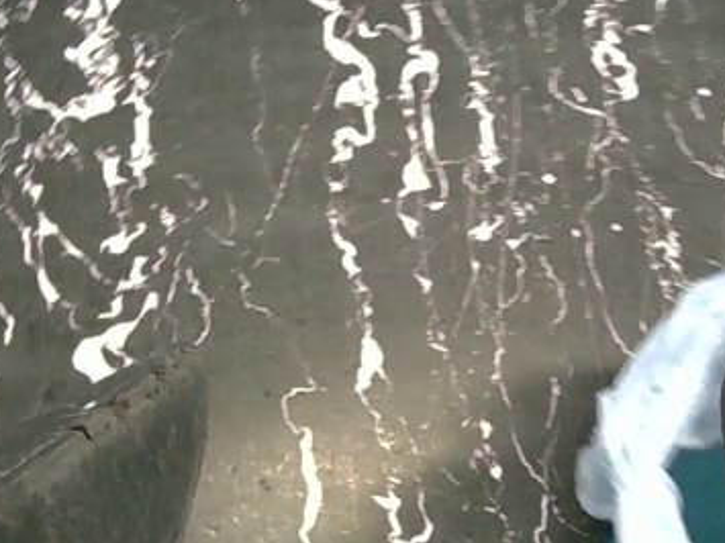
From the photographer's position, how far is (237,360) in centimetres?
44.5

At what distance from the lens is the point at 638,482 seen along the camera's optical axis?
7.78 inches

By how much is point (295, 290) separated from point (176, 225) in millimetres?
68

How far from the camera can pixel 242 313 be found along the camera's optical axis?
452 millimetres

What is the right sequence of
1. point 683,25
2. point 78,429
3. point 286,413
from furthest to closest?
point 683,25
point 286,413
point 78,429

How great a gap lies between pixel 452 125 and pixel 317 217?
0.100m

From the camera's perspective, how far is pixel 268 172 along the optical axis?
482 mm

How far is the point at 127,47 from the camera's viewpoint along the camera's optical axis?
49.4 centimetres

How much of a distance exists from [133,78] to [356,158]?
0.409ft

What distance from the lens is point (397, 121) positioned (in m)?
0.506

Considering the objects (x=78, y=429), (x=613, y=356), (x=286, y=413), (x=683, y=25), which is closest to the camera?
(x=78, y=429)

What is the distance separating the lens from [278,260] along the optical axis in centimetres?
46.6

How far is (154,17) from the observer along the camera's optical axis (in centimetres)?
50.3

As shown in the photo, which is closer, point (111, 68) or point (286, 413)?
point (286, 413)

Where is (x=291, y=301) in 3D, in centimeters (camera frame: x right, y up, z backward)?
(-3.4, -1.5, -45.9)

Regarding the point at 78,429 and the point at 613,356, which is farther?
the point at 613,356

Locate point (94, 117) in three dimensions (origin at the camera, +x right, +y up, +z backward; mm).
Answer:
(-136, 80, -476)

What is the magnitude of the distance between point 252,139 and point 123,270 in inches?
3.85

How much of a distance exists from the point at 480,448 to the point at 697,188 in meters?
0.218

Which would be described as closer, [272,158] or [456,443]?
[456,443]

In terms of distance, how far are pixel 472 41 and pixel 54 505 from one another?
1.559 feet

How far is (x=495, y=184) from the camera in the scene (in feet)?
1.648

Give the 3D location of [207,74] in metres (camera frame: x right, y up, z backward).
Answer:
(-0.083, 0.108, -0.496)
